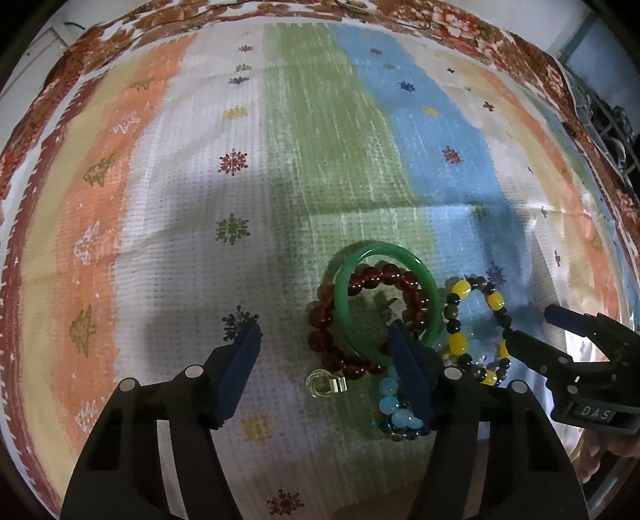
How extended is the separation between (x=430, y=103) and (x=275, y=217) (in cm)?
22.7

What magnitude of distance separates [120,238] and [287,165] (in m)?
0.133

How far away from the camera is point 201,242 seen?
0.138 meters

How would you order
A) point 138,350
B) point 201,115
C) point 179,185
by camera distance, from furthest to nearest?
point 201,115 > point 179,185 > point 138,350

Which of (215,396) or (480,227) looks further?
(480,227)

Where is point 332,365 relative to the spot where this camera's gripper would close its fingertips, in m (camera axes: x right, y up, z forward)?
(0.005, -0.021, -0.002)

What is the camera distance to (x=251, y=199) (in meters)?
0.152

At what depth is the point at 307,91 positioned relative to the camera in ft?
0.638

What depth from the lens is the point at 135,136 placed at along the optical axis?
0.155m

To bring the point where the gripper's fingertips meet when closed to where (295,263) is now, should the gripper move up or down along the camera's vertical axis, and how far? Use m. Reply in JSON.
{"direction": "up", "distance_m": 0.035}

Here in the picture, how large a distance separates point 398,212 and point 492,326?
4.48 inches

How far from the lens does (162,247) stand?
0.435 feet

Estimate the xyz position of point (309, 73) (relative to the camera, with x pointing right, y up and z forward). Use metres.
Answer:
(-0.016, 0.206, 0.207)

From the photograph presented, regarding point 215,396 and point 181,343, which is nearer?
point 215,396

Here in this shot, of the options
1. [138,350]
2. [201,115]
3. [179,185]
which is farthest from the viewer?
[201,115]

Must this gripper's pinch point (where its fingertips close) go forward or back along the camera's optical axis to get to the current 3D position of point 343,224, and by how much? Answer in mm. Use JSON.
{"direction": "forward", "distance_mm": 25}

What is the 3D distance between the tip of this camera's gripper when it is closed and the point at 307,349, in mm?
16

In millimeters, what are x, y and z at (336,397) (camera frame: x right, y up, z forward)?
(7, -76, 126)

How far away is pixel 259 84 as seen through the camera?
7.55 inches

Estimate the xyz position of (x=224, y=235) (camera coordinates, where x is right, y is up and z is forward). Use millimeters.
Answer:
(-61, 18, 142)

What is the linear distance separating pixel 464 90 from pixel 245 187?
0.355 meters

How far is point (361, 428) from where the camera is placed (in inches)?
4.78

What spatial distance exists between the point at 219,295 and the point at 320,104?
0.598ft

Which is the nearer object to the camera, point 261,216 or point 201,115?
point 261,216

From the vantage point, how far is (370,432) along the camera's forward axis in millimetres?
121

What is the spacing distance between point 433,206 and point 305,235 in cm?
10.0

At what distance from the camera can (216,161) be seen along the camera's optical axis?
0.157 meters
